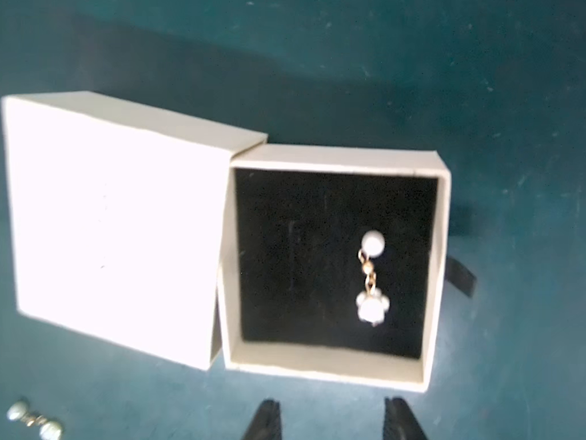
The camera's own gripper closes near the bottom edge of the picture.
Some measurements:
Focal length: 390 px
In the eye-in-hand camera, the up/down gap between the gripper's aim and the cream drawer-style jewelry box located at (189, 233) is 2 centimeters up.
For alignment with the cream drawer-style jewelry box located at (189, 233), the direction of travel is left.
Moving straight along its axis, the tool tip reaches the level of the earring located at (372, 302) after 5 centimeters.
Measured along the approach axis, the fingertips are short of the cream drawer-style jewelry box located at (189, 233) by 5 centimeters.
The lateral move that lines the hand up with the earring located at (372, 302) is 2 centimeters right.
